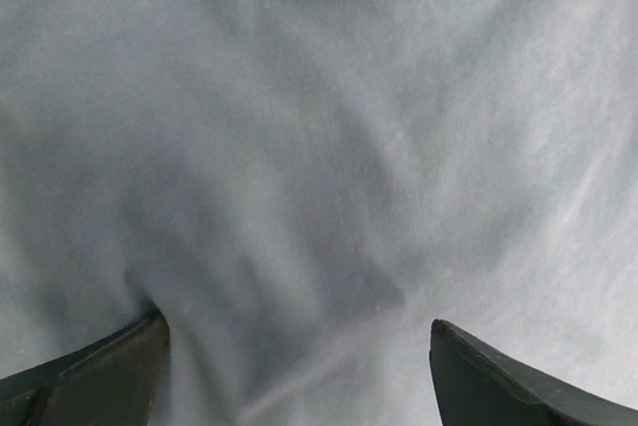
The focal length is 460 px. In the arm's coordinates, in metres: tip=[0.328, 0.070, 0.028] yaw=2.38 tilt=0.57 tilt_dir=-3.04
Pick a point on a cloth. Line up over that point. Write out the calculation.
Cloth: pixel (313, 172)
Spot straight below the gripper: (279, 303)
Error right in the image ≈ 0.012 m
Error up in the image ≈ 0.046 m
Image right, in the arm's axes = (cos(yaw), sin(yaw)) = (cos(2.38), sin(2.38)) = (-0.724, 0.690)
Image up, in the arm's axes = (-sin(yaw), cos(yaw)) = (-0.690, -0.724)
Move = error right × image right + error up × image up = 0.012 × (-0.724, 0.690) + 0.046 × (-0.690, -0.724) = (-0.040, -0.025) m
Target = tip + move = (0.328, 0.070) + (-0.040, -0.025) = (0.288, 0.045) m
Distance to move = √((-0.040)² + (-0.025)²) = 0.047 m
Lined up to begin with (within 0.02 m)? 0.047 ≥ 0.02, so no
